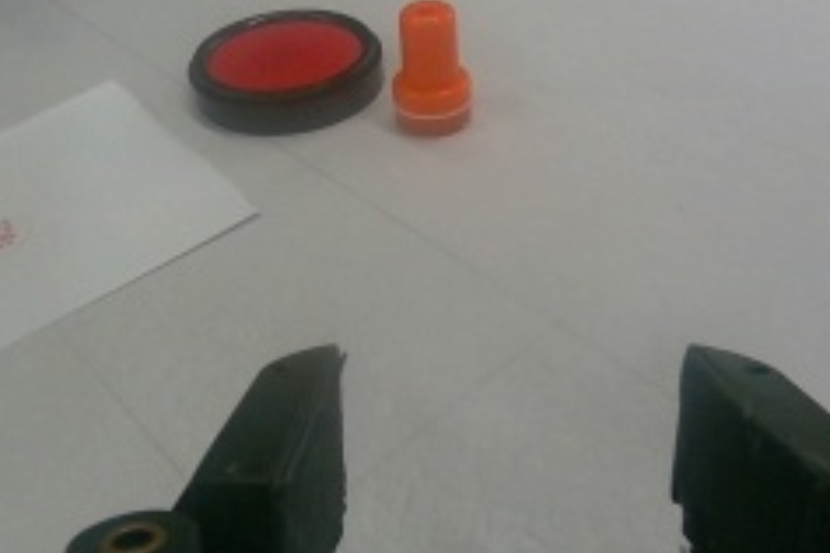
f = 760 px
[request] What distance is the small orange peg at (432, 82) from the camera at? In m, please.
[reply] Looks like 0.24 metres.
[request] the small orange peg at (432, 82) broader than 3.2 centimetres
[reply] No
